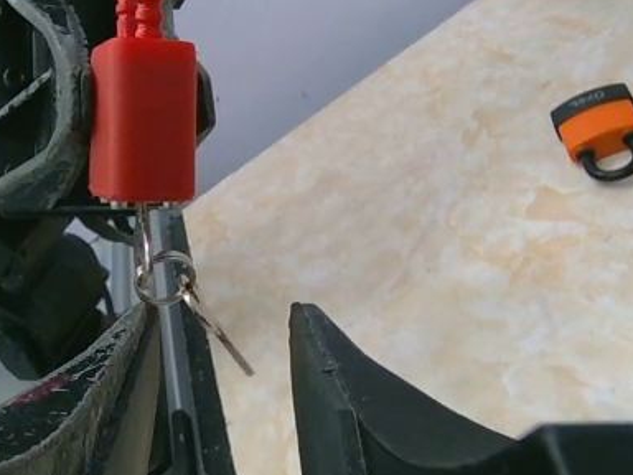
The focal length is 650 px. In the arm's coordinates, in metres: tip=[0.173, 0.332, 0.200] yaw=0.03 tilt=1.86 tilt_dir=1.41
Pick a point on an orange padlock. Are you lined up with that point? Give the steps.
Orange padlock: pixel (599, 127)
Where the gripper would land if lowered vertically: (229, 315)
Error right in the picture ≈ 0.157 m
Error up in the picture ≈ 0.236 m
Picture right, in the arm's axes = (cos(yaw), sin(yaw)) = (cos(0.03), sin(0.03)) = (1.000, 0.030)
Picture up, in the arm's axes = (-sin(yaw), cos(yaw)) = (-0.030, 1.000)
Move = error right × picture right + error up × picture up = 0.157 × (1.000, 0.030) + 0.236 × (-0.030, 1.000) = (0.150, 0.241) m
Target = tip + move = (0.173, 0.332) + (0.150, 0.241) = (0.323, 0.573) m
Distance to move = √(0.150² + 0.241²) = 0.284 m
Lined up (within 0.02 m)? 0.284 ≥ 0.02, so no
